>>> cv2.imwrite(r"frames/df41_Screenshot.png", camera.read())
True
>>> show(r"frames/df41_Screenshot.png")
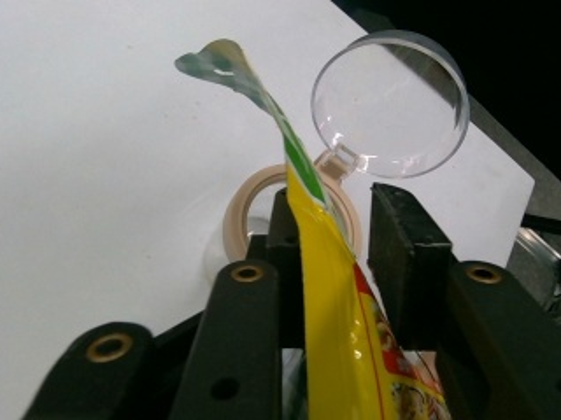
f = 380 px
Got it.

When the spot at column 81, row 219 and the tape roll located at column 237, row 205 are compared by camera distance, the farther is the spot at column 81, row 219.
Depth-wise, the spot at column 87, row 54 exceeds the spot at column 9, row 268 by 7 cm.
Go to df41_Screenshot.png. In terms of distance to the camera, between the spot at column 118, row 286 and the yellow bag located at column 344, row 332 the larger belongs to the spot at column 118, row 286.
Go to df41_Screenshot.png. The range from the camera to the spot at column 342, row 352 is 7 cm.
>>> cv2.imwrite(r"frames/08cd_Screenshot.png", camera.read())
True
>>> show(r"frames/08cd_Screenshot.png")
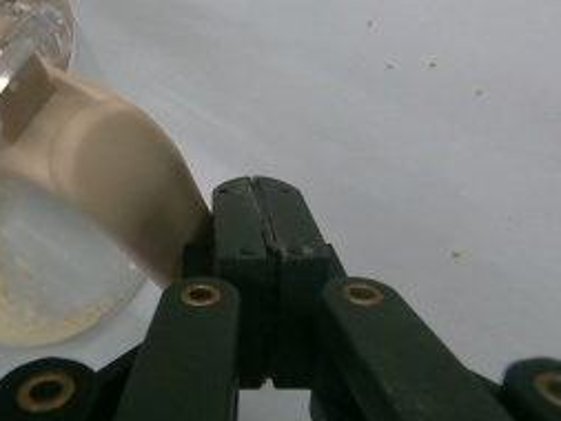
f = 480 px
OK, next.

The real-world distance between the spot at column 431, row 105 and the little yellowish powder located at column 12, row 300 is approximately 15 cm.
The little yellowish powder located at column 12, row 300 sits 15 cm from the camera.
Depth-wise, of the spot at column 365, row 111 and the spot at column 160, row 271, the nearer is the spot at column 160, row 271.
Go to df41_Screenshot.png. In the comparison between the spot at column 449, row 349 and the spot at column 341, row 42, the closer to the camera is the spot at column 449, row 349.
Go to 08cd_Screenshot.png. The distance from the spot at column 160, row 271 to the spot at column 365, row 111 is 11 cm.
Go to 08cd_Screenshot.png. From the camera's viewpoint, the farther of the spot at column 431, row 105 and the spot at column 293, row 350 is the spot at column 431, row 105.
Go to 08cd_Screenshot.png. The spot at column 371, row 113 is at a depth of 17 cm.
